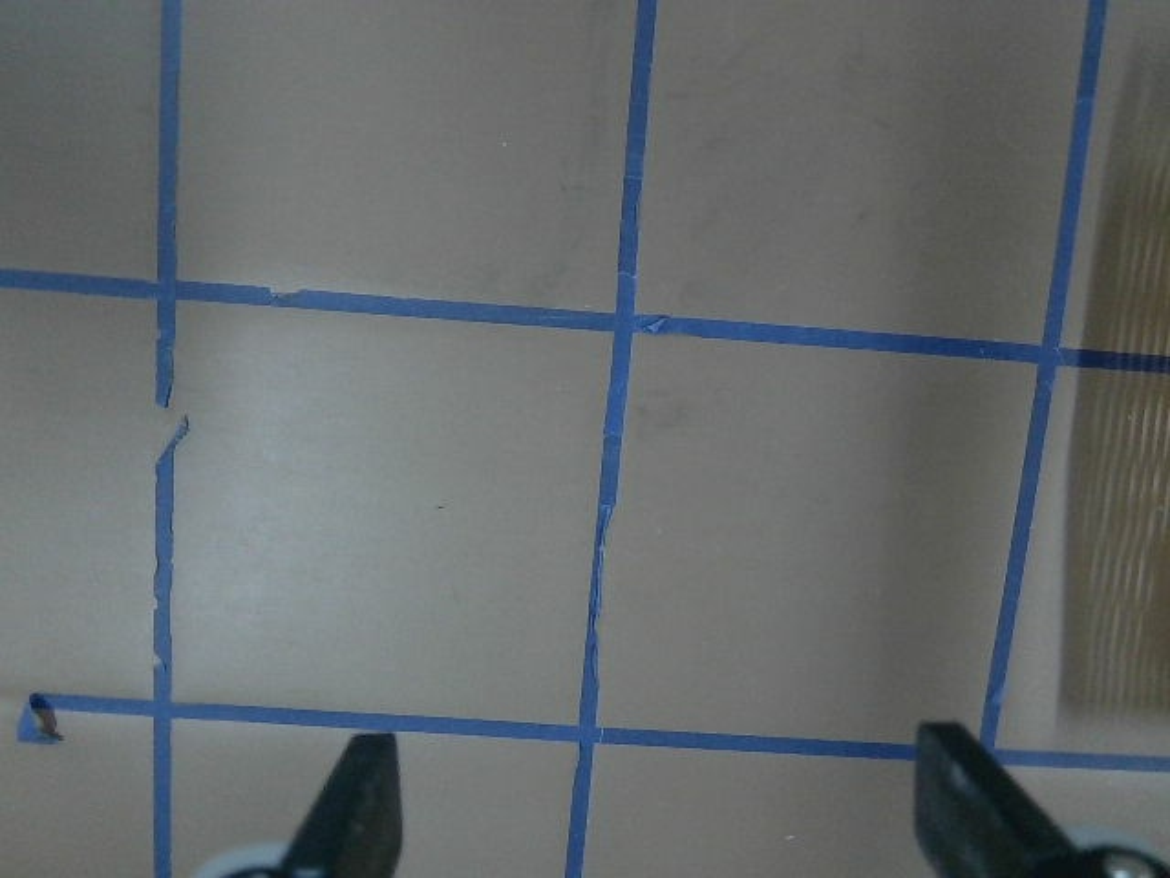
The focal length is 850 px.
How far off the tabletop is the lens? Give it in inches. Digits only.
18.3

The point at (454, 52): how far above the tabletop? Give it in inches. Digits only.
0.0

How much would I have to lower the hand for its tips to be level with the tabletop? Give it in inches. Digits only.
12.4

